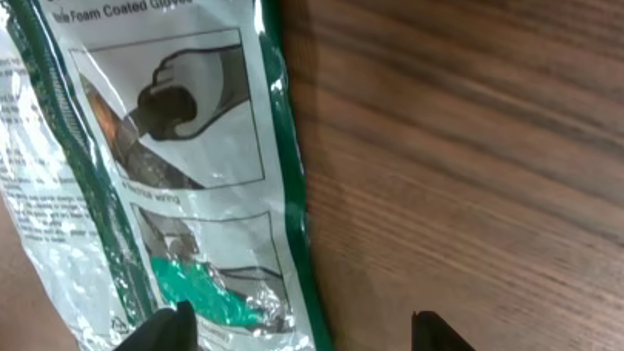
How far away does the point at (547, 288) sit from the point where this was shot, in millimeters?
123
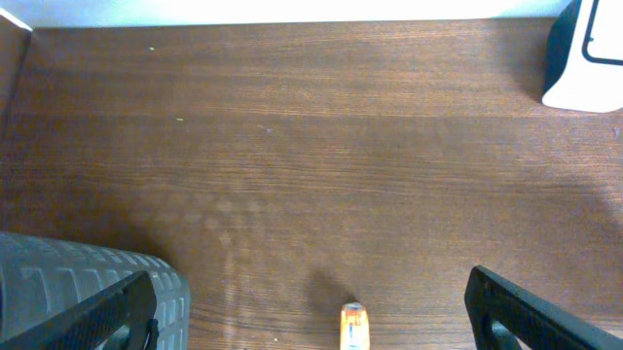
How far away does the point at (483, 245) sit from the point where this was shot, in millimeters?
365
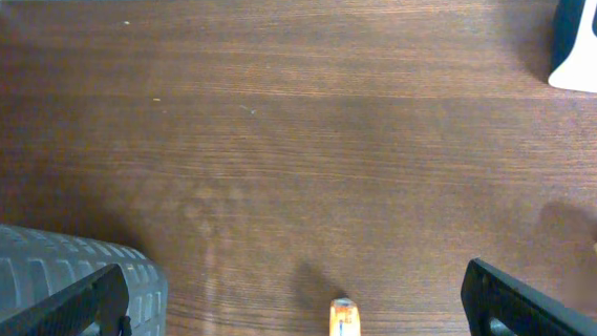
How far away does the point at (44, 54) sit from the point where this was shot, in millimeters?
463
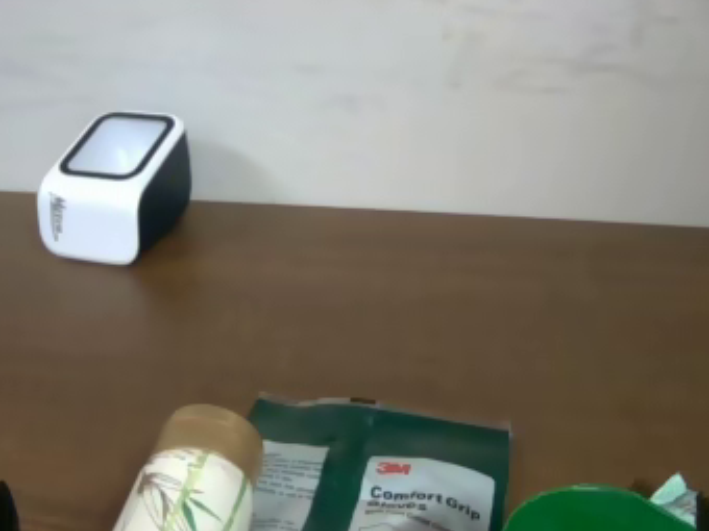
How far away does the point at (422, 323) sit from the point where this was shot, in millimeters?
459
